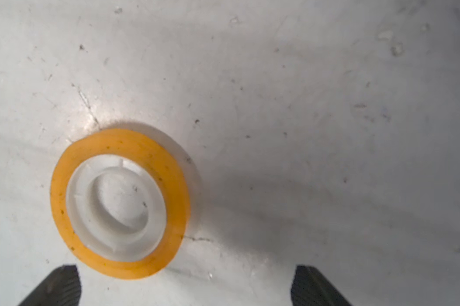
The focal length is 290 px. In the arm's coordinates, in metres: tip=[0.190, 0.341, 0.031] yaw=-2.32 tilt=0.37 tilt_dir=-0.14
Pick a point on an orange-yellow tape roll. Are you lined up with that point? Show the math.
Orange-yellow tape roll: pixel (120, 203)
Where the gripper would land: (198, 253)
Gap right in the picture: about -0.031 m
Gap up in the picture: about 0.015 m
Picture right, in the arm's axes = (cos(yaw), sin(yaw)) = (cos(-2.32), sin(-2.32)) = (-0.681, -0.732)
Picture up, in the arm's axes = (-sin(yaw), cos(yaw)) = (0.732, -0.681)
Move = gap right * picture right + gap up * picture up = -0.031 * (-0.681, -0.732) + 0.015 * (0.732, -0.681) = (0.032, 0.012) m
New position = tip + move = (0.190, 0.341) + (0.032, 0.012) = (0.222, 0.353) m
Distance to move = sqrt(0.032^2 + 0.012^2) = 0.034 m
Lined up (within 0.02 m)? 0.034 >= 0.02, so no
